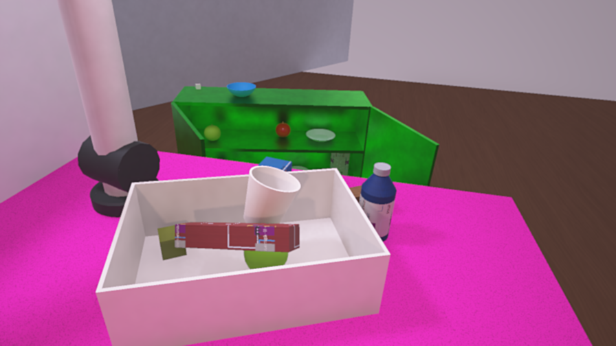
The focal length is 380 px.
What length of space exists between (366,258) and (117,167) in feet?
1.639

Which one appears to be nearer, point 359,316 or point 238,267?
point 359,316

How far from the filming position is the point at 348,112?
2.023 meters

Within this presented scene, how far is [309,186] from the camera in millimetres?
753

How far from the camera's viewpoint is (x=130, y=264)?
1.965 ft

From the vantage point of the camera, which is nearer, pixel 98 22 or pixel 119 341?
pixel 119 341

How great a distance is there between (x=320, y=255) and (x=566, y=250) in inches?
74.78

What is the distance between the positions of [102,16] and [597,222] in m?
2.697

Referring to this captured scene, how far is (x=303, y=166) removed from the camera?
2164 millimetres

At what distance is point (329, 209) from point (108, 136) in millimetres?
455

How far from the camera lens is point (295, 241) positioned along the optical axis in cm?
57.2

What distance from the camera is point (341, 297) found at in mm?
553

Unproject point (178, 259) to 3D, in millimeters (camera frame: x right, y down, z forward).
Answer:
(-231, 155, 670)

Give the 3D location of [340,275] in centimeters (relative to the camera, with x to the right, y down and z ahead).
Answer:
(4.6, 14.5, 53.0)

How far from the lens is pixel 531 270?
694 mm

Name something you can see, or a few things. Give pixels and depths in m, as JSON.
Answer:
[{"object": "block", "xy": [169, 243], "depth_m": 0.656}, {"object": "cup", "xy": [267, 198], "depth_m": 0.598}, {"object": "bottle", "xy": [379, 199], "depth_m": 0.691}, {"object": "box", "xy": [238, 236], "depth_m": 0.574}]

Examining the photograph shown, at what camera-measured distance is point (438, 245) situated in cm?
74.5

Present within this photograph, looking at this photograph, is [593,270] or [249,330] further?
[593,270]
